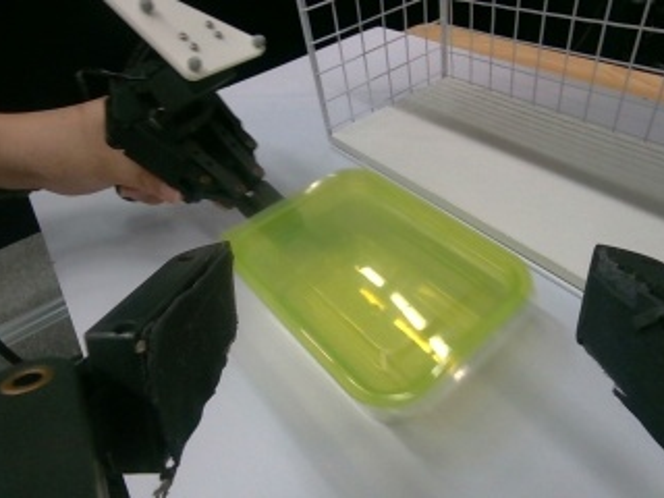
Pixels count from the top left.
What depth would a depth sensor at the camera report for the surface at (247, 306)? 303 mm
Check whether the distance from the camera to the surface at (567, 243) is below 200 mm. no
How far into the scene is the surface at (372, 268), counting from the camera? 290 mm
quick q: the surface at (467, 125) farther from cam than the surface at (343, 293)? yes
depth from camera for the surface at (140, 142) 277 mm
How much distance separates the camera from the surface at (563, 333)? 243 mm
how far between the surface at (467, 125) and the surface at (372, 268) 186 mm
